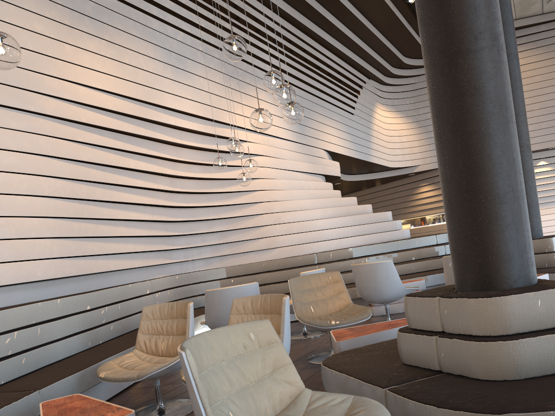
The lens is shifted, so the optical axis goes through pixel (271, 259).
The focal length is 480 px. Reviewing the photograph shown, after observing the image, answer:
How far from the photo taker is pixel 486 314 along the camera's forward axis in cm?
207

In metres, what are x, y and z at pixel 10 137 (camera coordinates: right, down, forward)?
(-2.13, -0.99, 3.88)

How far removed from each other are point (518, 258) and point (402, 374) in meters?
0.77

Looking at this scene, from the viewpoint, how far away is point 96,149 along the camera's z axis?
4774 millimetres

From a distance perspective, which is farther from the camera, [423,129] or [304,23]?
[423,129]

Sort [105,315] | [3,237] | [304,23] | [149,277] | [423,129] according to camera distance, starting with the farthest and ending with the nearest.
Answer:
[423,129], [304,23], [149,277], [105,315], [3,237]

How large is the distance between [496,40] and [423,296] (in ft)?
4.08

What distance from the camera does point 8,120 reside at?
390cm

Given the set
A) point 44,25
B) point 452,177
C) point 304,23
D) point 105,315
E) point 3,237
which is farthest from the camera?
point 304,23

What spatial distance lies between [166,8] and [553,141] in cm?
1134

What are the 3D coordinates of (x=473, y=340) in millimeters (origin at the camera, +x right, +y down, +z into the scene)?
(879, 355, 2084)

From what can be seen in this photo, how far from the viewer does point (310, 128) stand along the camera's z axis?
9011 millimetres

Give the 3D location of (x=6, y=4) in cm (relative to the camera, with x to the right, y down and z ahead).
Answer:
(-221, -212, 398)

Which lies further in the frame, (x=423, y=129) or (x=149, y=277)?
(x=423, y=129)

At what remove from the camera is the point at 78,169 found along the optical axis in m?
4.54

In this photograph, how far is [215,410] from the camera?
173 centimetres

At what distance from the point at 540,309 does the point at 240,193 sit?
17.8 ft

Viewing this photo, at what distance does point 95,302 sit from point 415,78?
12.1 meters

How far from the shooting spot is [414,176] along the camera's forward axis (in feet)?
48.8

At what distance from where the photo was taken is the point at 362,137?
11.6 meters

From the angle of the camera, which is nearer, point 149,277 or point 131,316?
point 131,316

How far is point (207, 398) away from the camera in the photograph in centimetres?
161

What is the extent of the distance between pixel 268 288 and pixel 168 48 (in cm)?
348
